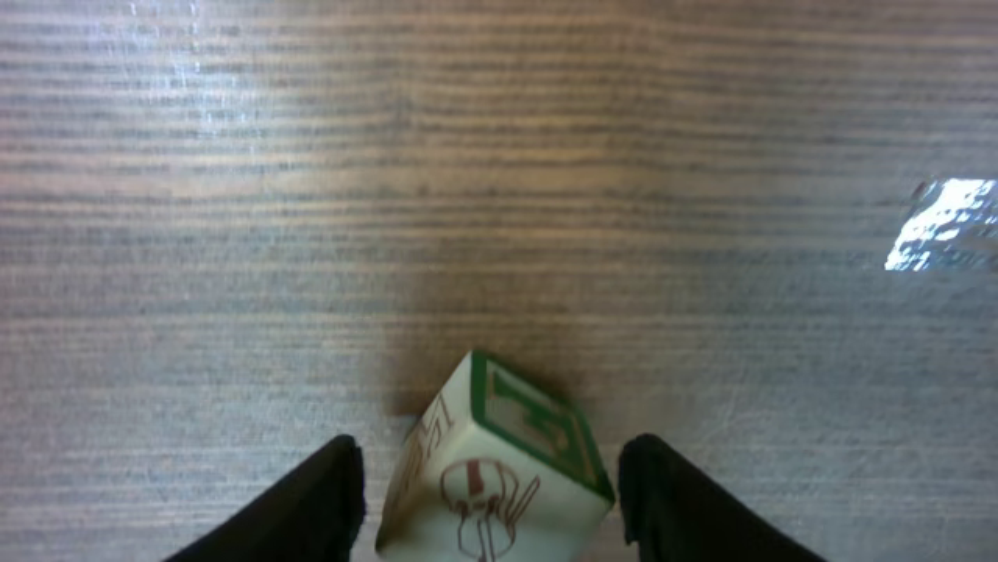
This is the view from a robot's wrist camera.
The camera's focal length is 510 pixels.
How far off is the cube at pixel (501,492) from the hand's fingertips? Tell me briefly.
Distance from the claw tips to the cube at pixel (501,492) is estimated at 0.011 meters.

